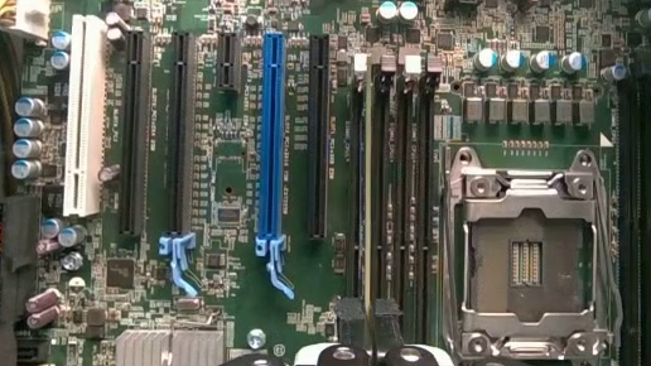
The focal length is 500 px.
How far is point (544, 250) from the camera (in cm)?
22.5
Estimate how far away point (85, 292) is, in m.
0.221
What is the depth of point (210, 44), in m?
0.228
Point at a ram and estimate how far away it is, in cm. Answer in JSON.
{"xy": [367, 182], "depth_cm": 22.3}
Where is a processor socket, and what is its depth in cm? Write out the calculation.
Location: (527, 256)
Opposite edges: (444, 259), (612, 264)
Span in the image = √((612 − 444)² + (264 − 259)²) = 168 px
True span ≈ 7.7 cm
Depth = focal length × true span / span in the image = 500 × 7.7 / 168 = 22.9 cm
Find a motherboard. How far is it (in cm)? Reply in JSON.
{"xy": [225, 155], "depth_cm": 22.6}
